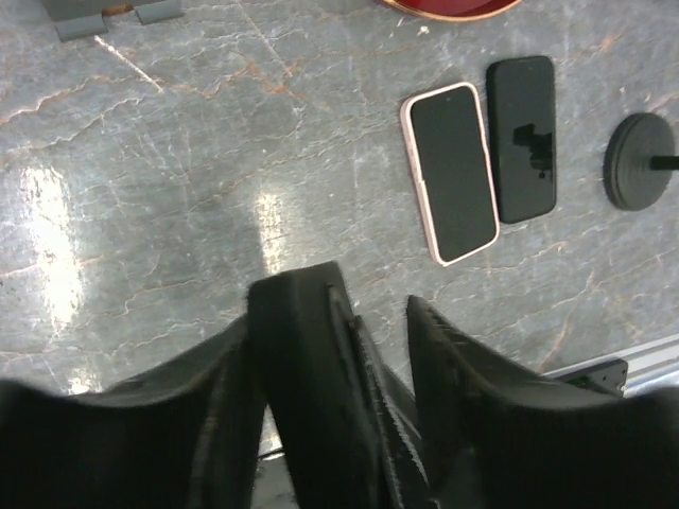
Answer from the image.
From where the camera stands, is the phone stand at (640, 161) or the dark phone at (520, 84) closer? dark phone
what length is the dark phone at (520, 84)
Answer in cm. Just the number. 14.9
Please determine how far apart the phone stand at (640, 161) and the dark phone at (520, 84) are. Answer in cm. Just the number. 20.1
